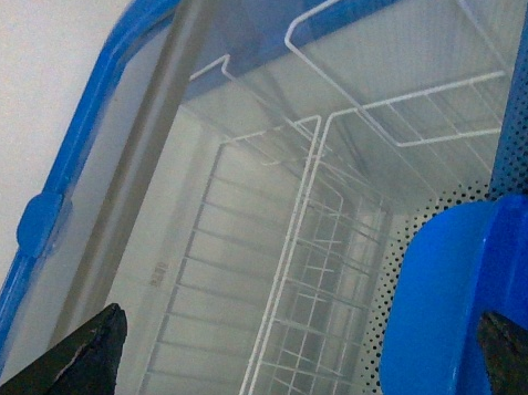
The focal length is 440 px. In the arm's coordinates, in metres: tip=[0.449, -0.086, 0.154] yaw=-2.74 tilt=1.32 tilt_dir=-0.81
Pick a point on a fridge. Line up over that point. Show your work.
Fridge: pixel (280, 115)
Spot straight below the gripper: (418, 361)
Offset right in the picture ≈ -0.186 m
Offset up in the picture ≈ 0.353 m
Picture right, in the arm's axes = (cos(yaw), sin(yaw)) = (cos(-2.74), sin(-2.74)) = (-0.920, -0.391)
Picture up, in the arm's axes = (-sin(yaw), cos(yaw)) = (0.391, -0.920)
Move = offset right × picture right + offset up × picture up = -0.186 × (-0.920, -0.391) + 0.353 × (0.391, -0.920) = (0.309, -0.252) m
New position = tip + move = (0.449, -0.086) + (0.309, -0.252) = (0.758, -0.338) m
Distance to move = √(0.309² + (-0.252)²) = 0.399 m
Lined up to begin with (within 0.02 m)? 0.399 ≥ 0.02, so no
